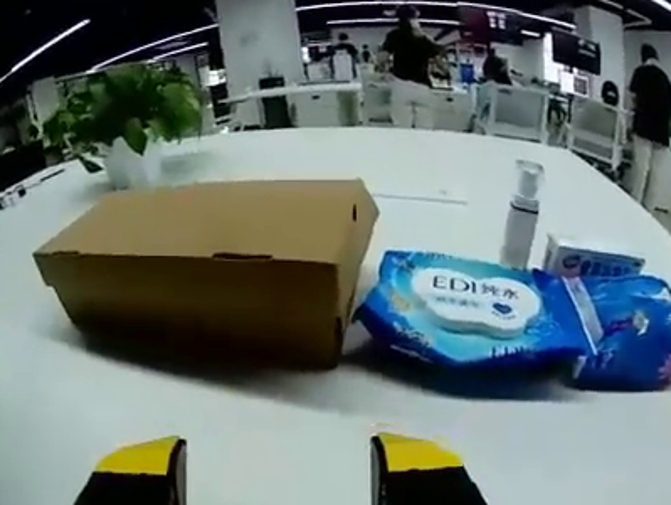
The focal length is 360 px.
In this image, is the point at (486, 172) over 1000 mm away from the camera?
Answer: no
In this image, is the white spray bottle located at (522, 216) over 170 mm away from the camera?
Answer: yes
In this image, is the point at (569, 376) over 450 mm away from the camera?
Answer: no
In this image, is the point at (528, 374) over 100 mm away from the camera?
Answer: yes
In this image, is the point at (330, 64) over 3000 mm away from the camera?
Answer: yes
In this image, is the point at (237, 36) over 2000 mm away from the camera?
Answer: yes
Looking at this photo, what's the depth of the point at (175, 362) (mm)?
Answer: 255 mm
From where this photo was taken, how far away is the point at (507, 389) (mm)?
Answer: 226 mm
